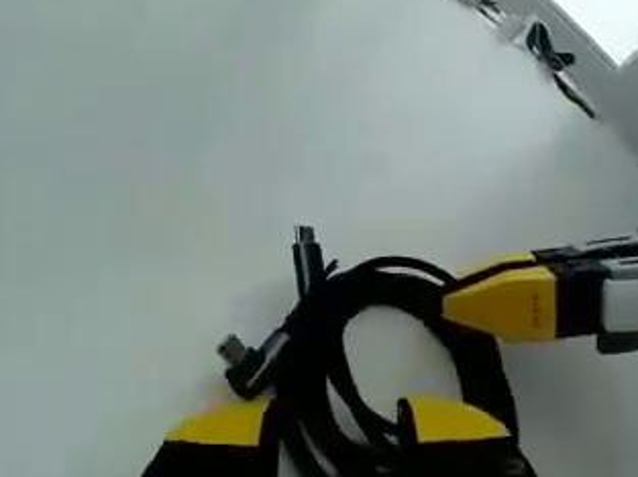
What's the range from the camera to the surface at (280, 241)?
Along the camera's viewing axis, the surface at (280, 241) is 16.9 centimetres out.
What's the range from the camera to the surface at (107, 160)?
Looking through the camera, the surface at (107, 160) is about 14.6 centimetres away.
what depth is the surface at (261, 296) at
In this image, the depth of the surface at (261, 296) is roughly 15.1 centimetres.
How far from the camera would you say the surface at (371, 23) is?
The surface at (371, 23) sits 38.6 centimetres from the camera.
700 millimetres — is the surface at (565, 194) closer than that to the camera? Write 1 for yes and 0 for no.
1
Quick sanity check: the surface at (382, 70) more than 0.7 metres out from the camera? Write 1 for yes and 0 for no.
0
